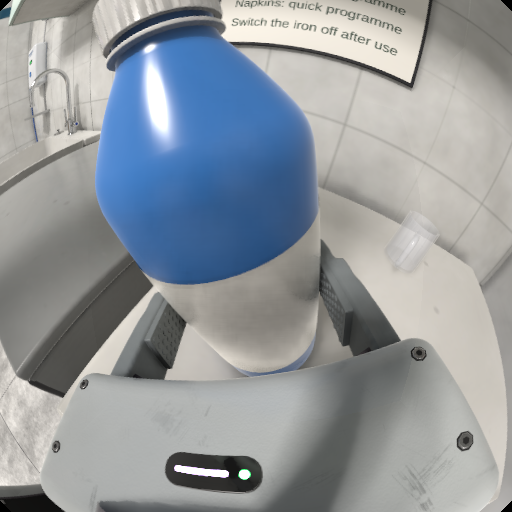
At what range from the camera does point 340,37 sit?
0.782 feet

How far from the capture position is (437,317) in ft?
0.758

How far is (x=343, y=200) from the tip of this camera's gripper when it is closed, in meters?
0.360

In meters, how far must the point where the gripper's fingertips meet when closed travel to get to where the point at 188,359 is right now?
0.100

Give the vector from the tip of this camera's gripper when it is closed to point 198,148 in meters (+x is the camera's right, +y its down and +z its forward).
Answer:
(-0.006, -0.025, -0.110)

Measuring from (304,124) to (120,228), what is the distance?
2.22 inches

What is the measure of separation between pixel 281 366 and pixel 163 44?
15.8 centimetres

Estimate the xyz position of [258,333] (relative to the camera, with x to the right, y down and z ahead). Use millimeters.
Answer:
(1, 31, 82)

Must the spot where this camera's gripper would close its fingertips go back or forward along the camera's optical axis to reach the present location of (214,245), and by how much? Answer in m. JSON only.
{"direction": "back", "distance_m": 0.097}

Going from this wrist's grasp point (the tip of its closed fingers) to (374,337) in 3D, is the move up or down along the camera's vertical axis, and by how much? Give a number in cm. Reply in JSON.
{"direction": "down", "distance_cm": 2.1}

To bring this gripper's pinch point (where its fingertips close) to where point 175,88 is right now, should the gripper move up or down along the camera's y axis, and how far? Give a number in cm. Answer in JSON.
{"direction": "up", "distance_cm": 4.0}

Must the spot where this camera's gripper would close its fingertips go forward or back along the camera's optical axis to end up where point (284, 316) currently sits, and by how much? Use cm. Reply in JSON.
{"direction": "back", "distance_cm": 6.5}

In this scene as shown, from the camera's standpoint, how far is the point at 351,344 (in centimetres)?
7.8

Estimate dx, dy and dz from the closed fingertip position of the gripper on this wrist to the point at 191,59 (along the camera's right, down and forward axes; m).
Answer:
(-0.010, -0.049, -0.114)

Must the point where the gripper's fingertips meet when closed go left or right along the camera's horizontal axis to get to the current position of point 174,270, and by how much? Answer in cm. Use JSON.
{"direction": "left", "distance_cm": 1.7}

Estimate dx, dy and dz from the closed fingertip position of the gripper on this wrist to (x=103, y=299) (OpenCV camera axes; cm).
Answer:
(-18.0, 4.8, 6.4)

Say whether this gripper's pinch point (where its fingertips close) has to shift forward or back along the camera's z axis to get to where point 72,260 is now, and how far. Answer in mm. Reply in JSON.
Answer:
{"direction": "forward", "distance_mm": 56}

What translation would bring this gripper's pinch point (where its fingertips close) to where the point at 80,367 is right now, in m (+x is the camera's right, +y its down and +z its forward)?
(-0.225, 0.142, 0.039)

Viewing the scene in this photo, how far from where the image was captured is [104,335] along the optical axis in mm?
225

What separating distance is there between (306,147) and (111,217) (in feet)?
0.178
